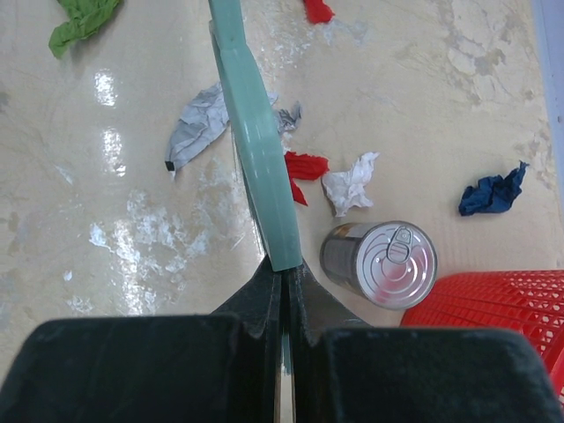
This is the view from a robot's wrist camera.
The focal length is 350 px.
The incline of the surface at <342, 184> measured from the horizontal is 39 deg.
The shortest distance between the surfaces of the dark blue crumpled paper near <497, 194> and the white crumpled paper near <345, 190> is 10.6 cm.
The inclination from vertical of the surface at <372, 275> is 87 deg.
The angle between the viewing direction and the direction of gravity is 9 deg.
